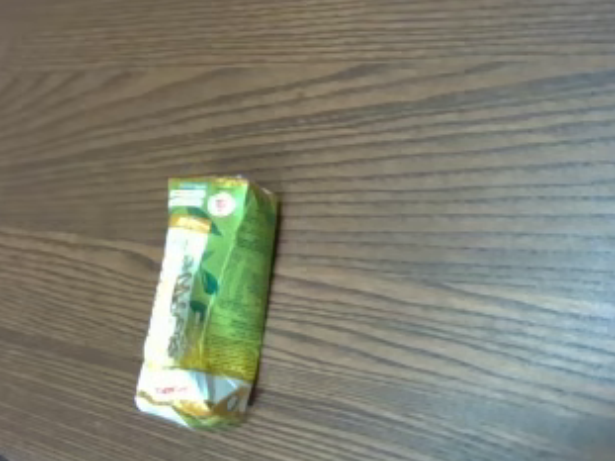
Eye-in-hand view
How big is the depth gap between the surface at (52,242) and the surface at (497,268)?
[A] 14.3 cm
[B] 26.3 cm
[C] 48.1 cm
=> A
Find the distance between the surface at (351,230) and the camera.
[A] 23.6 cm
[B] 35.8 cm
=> B
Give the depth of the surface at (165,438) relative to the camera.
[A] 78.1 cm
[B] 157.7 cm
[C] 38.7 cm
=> C
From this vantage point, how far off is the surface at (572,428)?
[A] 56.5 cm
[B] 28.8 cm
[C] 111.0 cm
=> B
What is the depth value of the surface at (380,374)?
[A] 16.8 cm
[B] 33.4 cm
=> B
